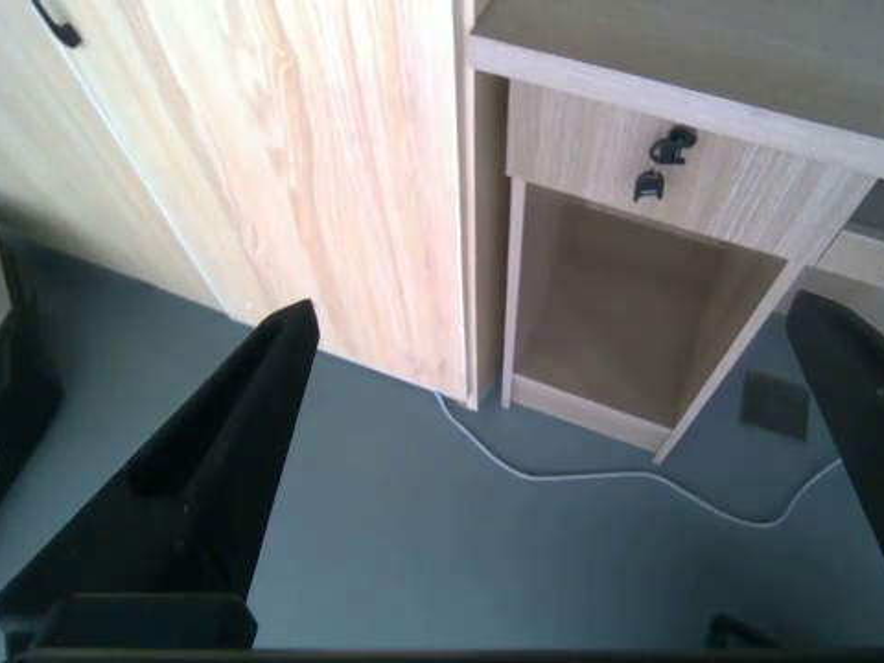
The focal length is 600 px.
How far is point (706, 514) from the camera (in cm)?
97.6
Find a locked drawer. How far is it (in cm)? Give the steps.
Location: (754, 196)
Edge pixels: (509, 130), (843, 220)
Size in pixels = sqrt((843 - 509)**2 + (220 - 130)**2) = 346 px
Physical size ~ 28.1 cm
Distance from the camera = focal length * physical size / size in pixels = 600 * 28.1 / 346 = 48.7 cm
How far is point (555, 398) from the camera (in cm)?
95.8
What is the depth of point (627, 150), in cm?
48.8
